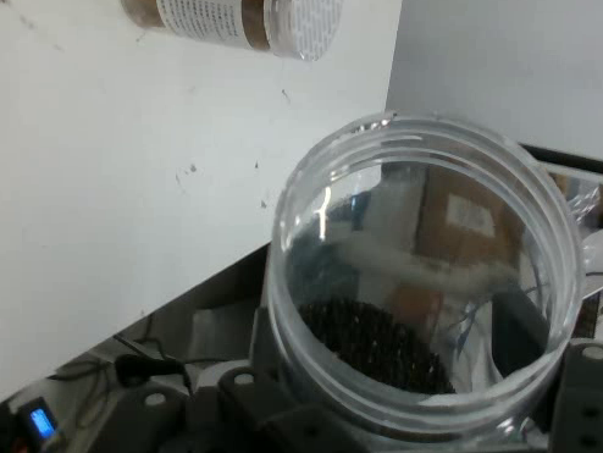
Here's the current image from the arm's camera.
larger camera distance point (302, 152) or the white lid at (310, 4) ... point (302, 152)
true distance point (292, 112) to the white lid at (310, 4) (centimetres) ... 27.7
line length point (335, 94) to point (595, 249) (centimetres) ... 119.4
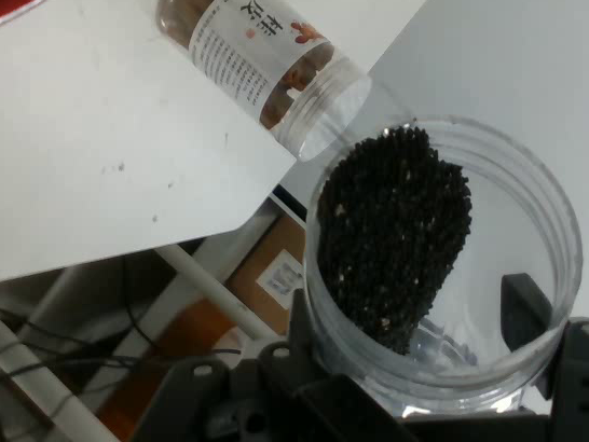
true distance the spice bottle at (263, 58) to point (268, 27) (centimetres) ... 1.8
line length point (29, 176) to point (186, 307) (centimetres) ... 98.4
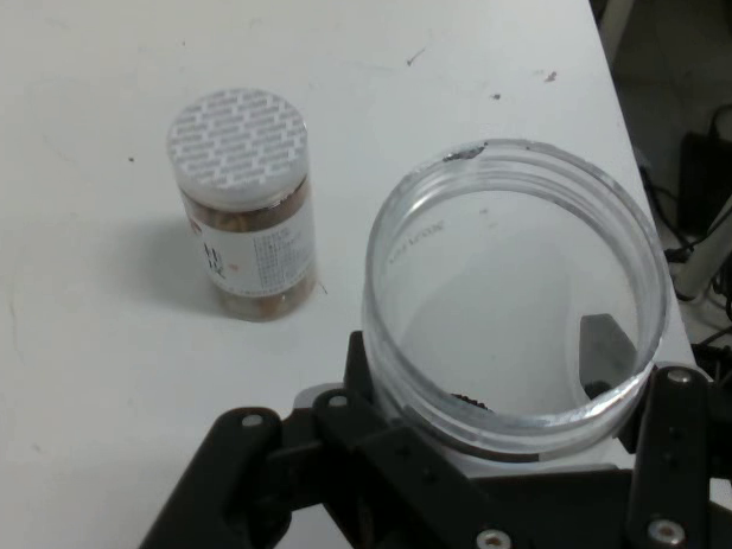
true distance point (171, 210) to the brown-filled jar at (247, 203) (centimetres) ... 14.9
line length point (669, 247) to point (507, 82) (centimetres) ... 69.6
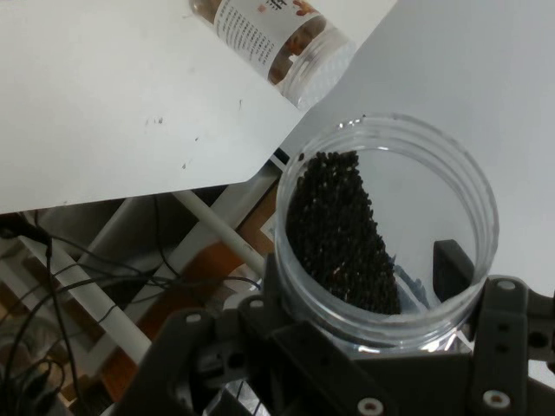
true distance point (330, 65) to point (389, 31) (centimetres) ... 65.5
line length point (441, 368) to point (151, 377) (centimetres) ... 6.2
